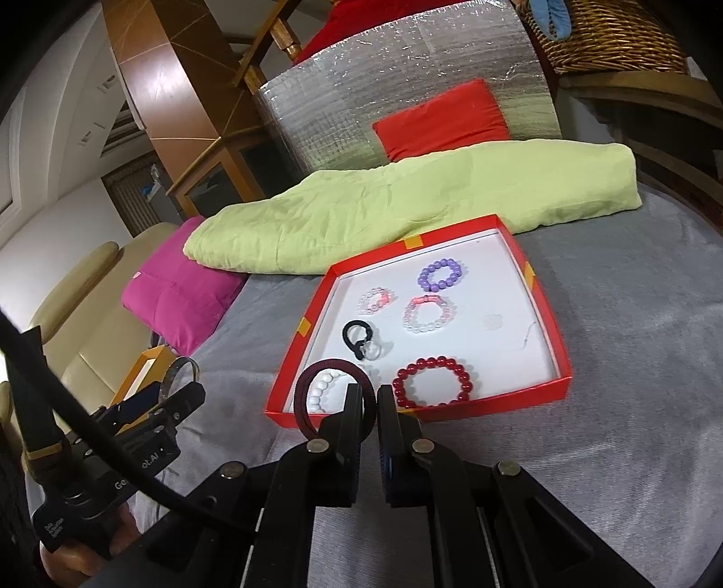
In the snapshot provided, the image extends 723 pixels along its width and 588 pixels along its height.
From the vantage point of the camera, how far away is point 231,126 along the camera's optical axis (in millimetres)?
761

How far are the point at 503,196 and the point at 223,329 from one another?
0.54 metres

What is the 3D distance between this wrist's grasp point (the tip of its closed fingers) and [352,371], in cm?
1.5

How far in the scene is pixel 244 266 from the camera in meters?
0.51

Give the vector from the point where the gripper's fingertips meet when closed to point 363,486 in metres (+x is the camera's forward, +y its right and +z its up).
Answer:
(0.054, -0.003, -0.090)

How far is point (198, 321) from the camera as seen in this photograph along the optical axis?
1.724ft

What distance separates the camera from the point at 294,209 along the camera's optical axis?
55.2cm

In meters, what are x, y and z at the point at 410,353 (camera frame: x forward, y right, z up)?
(0.260, 0.042, -0.033)

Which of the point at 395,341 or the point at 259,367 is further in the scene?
the point at 259,367

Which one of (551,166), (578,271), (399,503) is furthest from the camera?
(551,166)

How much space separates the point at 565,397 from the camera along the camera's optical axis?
161 millimetres

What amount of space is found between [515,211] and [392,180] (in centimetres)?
24.7

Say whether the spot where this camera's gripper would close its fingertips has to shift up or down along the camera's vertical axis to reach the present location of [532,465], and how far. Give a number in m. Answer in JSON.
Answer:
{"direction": "down", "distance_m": 0.060}

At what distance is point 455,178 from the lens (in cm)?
39.1

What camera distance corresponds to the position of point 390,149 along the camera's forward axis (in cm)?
80.1

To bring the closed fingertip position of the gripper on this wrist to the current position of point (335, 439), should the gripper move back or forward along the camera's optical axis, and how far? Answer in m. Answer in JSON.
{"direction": "back", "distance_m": 0.042}

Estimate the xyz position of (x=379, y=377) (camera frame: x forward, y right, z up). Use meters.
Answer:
(0.255, 0.013, -0.055)

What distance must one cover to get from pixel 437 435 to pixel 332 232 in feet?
1.18

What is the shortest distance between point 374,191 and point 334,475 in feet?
1.56

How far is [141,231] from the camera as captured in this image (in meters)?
3.20

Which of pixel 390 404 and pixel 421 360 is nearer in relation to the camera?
pixel 390 404

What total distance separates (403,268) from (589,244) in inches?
10.31

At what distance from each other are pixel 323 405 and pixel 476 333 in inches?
6.32

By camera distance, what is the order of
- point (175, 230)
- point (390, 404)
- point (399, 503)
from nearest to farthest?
point (399, 503), point (390, 404), point (175, 230)

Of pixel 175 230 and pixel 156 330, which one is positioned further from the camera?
pixel 175 230

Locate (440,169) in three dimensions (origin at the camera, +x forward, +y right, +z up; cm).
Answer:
(40.9, 12.5, 25.2)

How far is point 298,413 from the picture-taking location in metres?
0.14
